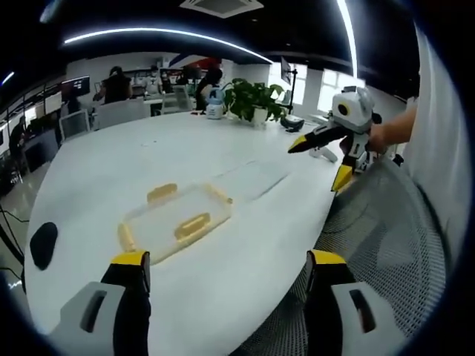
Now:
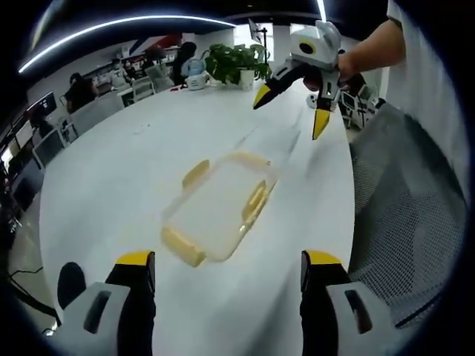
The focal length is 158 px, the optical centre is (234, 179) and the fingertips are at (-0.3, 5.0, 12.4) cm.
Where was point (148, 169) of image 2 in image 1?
[135, 178]
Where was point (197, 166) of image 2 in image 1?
[163, 187]
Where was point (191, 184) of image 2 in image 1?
[155, 199]
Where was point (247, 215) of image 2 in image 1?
[180, 236]
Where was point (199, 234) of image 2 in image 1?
[143, 238]
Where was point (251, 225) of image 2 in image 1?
[187, 246]
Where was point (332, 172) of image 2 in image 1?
[296, 221]
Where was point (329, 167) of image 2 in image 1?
[296, 216]
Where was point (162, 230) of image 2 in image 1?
[119, 225]
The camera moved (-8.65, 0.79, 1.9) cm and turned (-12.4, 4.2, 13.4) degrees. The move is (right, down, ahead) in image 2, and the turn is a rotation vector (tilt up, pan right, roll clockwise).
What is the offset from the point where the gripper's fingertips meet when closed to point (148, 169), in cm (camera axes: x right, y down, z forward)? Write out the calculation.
Match in image 1: (135, 178)
Lens distortion: too large to triangulate
Estimated depth ≈ 28.2 cm
Right of the camera ≈ -17.3 cm
Down from the camera ≈ -2.1 cm
From the fingertips = (right, down, depth) - fingertips = (-17.3, -2.1, 28.2) - (-0.3, 5.0, 12.4) = (-17.0, -7.1, 15.8) cm
Between the fingers? no
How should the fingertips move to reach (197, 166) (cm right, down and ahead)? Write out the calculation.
Match in image 1: (163, 187)
Lens distortion: too large to triangulate
Estimated depth ≈ 22.3 cm
Right of the camera ≈ -5.4 cm
Down from the camera ≈ -1.9 cm
From the fingertips = (right, down, depth) - fingertips = (-5.4, -1.9, 22.3) - (-0.3, 5.0, 12.4) = (-5.1, -6.9, 9.9) cm
Between the fingers? no
